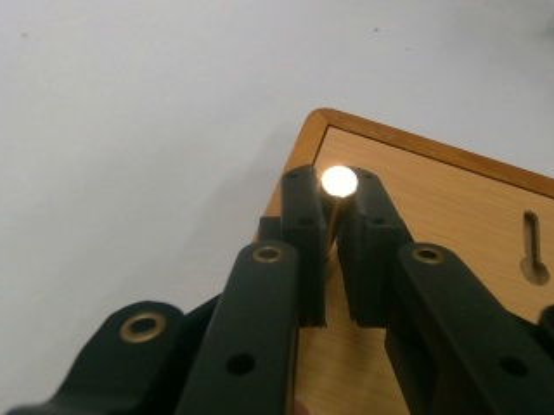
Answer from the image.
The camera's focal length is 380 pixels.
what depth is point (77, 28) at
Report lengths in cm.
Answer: Approx. 22 cm.
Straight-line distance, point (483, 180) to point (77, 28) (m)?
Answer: Approx. 0.23 m.
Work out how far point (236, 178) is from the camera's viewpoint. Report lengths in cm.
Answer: Approx. 18 cm.
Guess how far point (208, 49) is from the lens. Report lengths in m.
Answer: Approx. 0.22 m.
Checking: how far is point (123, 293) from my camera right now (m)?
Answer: Approx. 0.15 m.
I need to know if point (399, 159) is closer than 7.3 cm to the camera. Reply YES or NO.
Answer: NO.
